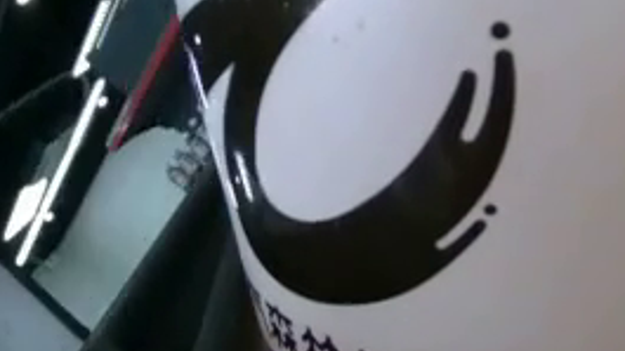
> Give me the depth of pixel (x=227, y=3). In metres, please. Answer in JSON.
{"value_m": 0.066}
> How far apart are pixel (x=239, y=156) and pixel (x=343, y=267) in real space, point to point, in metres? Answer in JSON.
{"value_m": 0.014}
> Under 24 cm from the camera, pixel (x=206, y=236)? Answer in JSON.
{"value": true}
